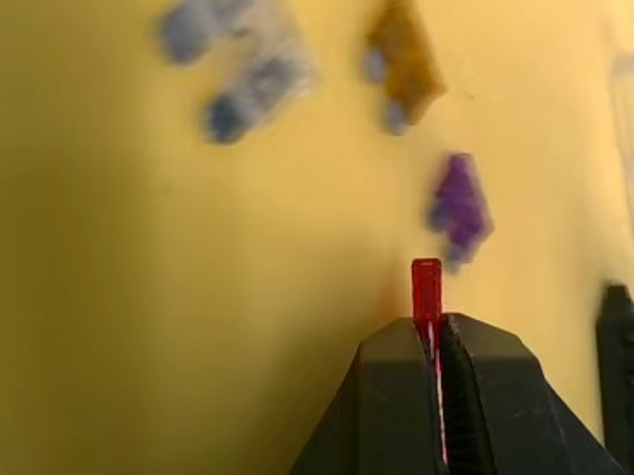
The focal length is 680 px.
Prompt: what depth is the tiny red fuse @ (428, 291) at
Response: Approx. 0.103 metres

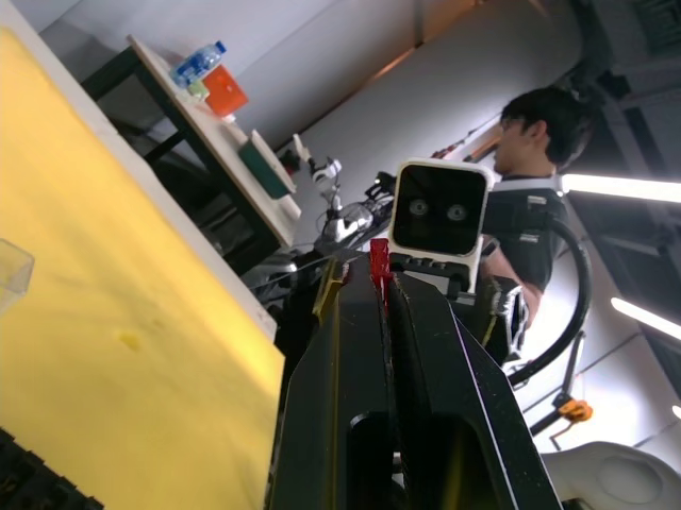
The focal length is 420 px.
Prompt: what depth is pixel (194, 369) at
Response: Approx. 0.349 metres

